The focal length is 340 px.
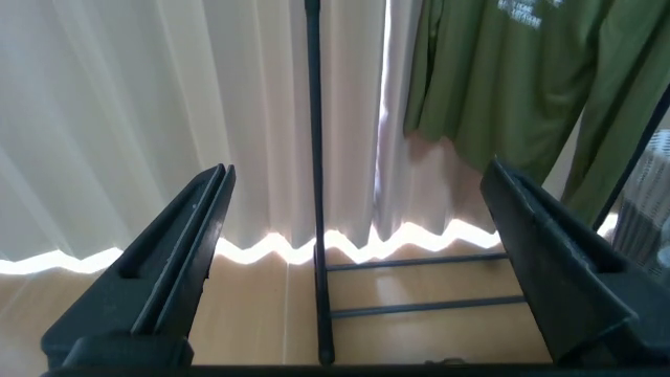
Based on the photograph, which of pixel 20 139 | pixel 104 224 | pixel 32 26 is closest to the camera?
pixel 32 26

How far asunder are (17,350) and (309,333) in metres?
0.794

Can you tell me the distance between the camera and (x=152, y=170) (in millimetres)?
947

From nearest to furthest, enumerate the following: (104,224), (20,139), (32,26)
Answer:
(32,26) → (20,139) → (104,224)

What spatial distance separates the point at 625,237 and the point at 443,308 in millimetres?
497

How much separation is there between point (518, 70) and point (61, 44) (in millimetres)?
956

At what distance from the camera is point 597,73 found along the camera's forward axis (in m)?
0.527

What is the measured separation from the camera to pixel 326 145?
3.196ft

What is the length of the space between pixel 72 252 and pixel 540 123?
140.3 centimetres

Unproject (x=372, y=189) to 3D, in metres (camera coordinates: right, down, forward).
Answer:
(0.117, 0.003, 1.026)

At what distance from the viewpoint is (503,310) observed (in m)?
0.974

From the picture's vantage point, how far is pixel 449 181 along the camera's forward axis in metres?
1.050

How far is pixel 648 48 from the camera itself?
0.484m

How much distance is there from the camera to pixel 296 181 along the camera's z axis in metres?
1.003

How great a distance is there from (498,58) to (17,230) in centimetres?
143.9

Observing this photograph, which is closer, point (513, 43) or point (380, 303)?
point (513, 43)

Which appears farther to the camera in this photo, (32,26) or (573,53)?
(32,26)

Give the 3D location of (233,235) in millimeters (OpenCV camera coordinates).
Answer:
(-322, 154, 1125)

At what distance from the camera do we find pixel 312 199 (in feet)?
3.491

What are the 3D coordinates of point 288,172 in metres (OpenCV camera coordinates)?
(-0.127, -0.045, 0.995)

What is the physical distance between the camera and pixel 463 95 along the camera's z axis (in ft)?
2.578

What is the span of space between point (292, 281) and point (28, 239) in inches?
34.19

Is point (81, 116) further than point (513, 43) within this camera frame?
Yes
